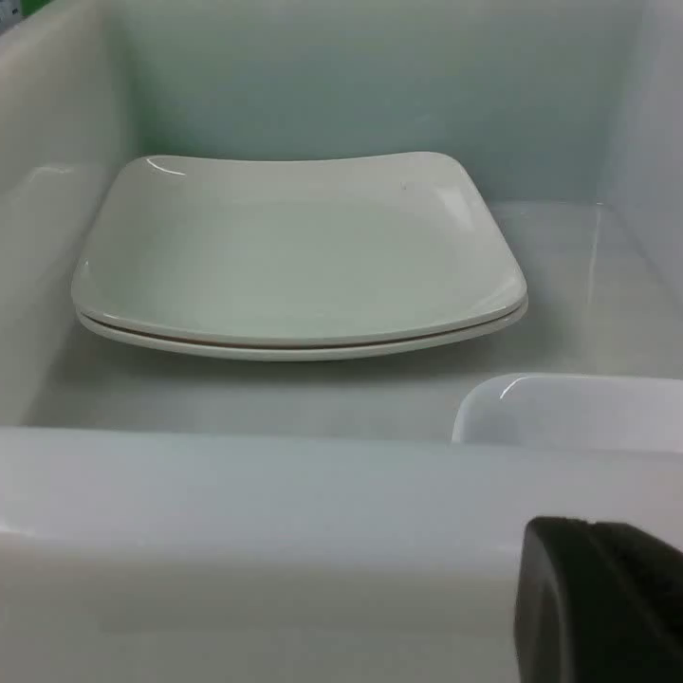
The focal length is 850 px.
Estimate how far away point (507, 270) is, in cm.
44.6
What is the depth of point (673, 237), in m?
0.488
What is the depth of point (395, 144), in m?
0.592
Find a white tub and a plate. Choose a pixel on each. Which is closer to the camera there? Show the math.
White tub: pixel (251, 534), depth ≈ 13.3 cm
Plate: pixel (341, 252), depth ≈ 49.9 cm
Comparison: 13.3 < 49.9
Answer: white tub
